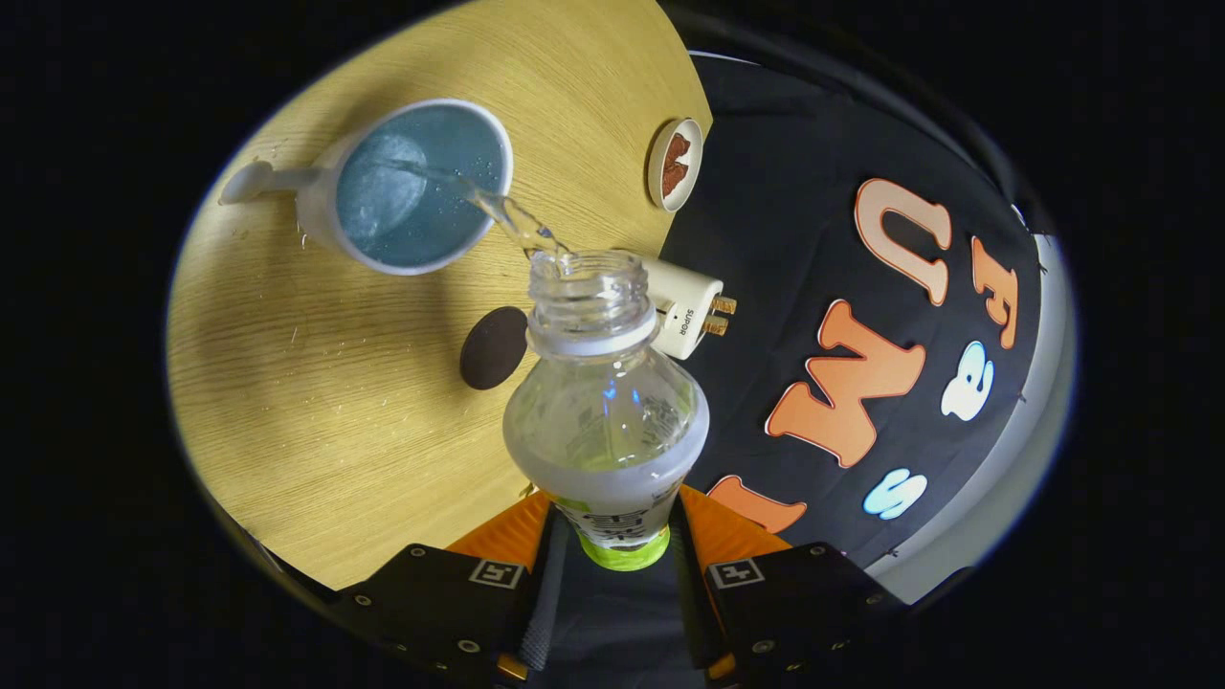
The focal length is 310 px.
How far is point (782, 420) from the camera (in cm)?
62.1
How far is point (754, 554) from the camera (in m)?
0.075
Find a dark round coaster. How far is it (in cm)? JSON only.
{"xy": [495, 345], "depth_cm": 34.8}
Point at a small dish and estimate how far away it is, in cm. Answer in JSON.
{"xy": [682, 127], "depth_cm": 35.9}
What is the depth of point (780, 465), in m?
0.634
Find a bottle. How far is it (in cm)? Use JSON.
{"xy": [606, 419], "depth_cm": 7.6}
